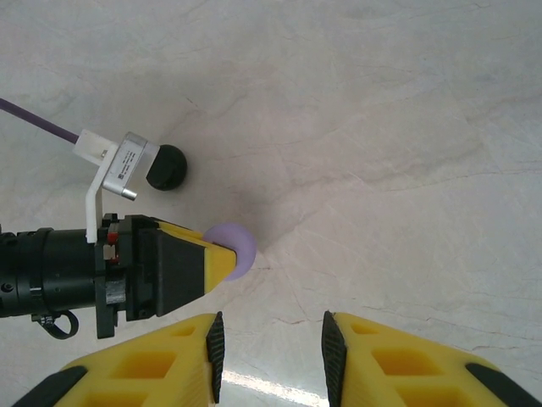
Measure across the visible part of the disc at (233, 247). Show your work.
Physical size ≈ 4.5 cm
Endpoints: (220, 224), (246, 270)
Size in the image = √((246 − 220)² + (270 − 224)²) = 53 px
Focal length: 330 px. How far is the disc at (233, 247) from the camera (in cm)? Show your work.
Distance from the camera = focal length × physical size / size in the image = 330 × 4.5 / 53 = 28.0 cm
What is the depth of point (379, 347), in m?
0.07
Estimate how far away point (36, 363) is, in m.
0.42
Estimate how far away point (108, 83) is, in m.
0.42
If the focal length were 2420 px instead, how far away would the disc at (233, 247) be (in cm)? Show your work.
Distance from the camera = focal length × physical size / size in the image = 2420 × 4.5 / 53 = 205.5 cm
